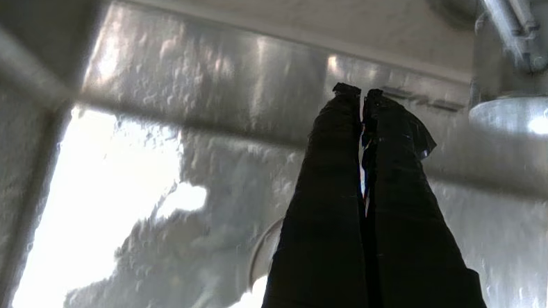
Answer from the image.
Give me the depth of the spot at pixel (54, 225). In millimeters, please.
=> From the lens, the spot at pixel (54, 225) is about 357 mm away.
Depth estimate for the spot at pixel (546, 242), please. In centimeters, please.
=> In camera coordinates, the spot at pixel (546, 242) has a depth of 38.8 cm.
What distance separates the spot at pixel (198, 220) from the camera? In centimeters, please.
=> The distance between the lens and the spot at pixel (198, 220) is 37.2 cm.
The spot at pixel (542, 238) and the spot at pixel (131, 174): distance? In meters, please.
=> In the real scene, the spot at pixel (542, 238) and the spot at pixel (131, 174) are separated by 0.359 m, point to point.
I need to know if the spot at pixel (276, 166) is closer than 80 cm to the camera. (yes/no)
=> yes
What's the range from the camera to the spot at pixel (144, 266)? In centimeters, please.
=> From where the picture was taken, the spot at pixel (144, 266) is about 36.5 cm away.
